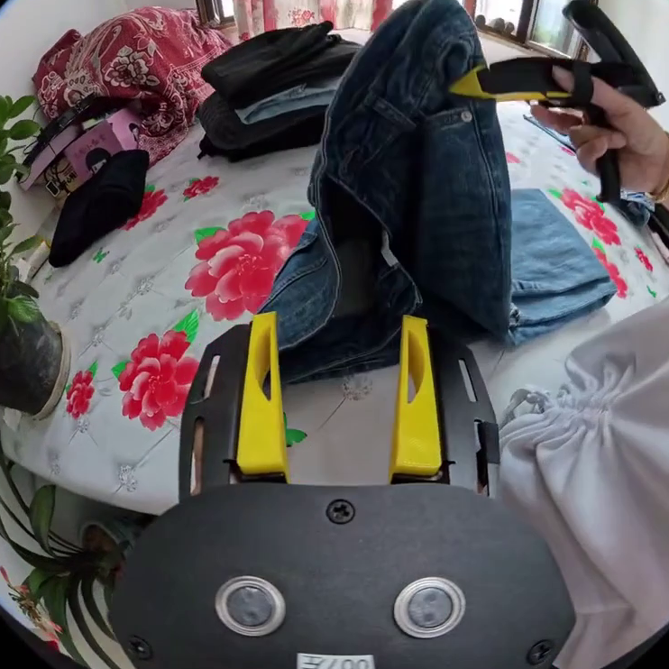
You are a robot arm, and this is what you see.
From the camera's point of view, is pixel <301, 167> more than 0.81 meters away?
No.
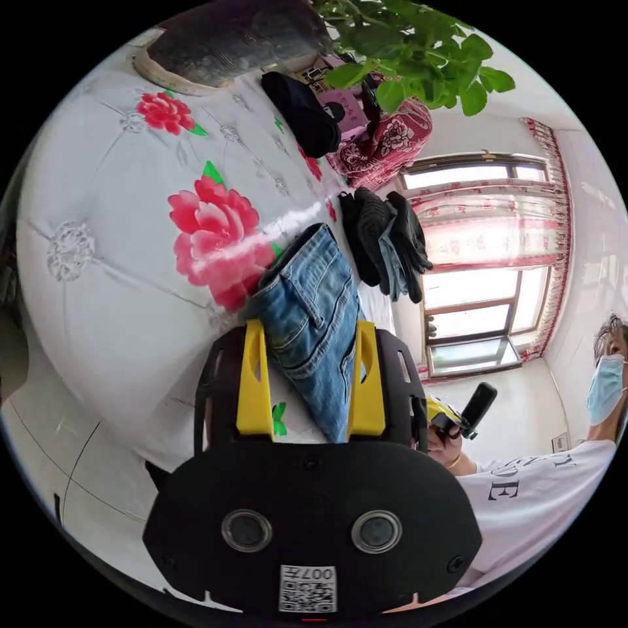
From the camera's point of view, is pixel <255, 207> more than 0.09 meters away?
Yes.
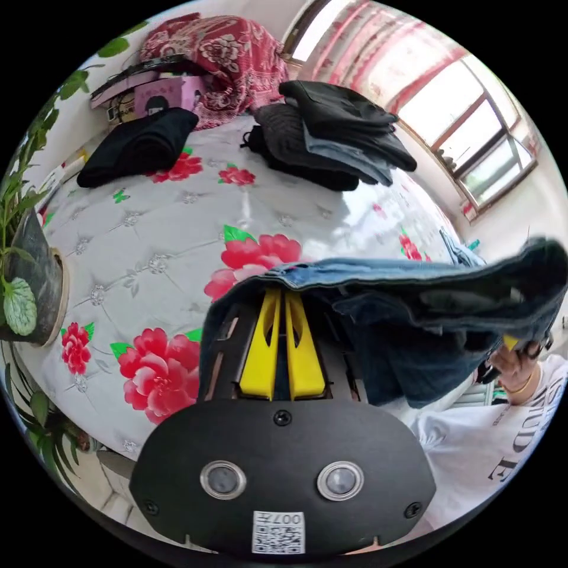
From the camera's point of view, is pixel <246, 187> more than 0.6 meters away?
No.
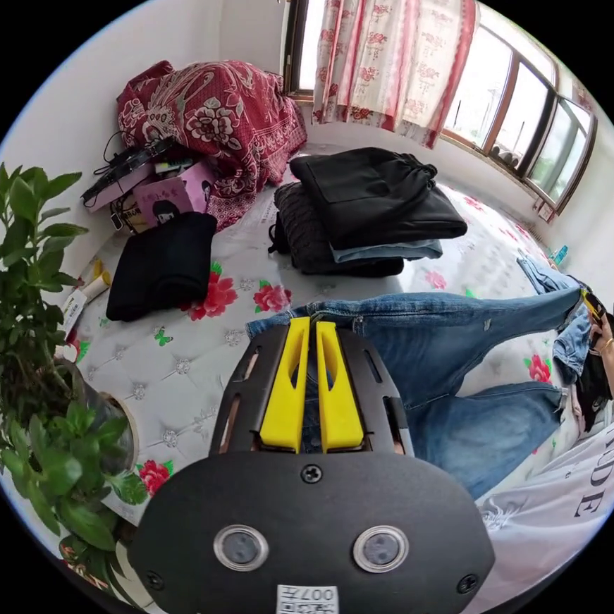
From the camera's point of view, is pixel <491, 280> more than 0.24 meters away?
Yes.
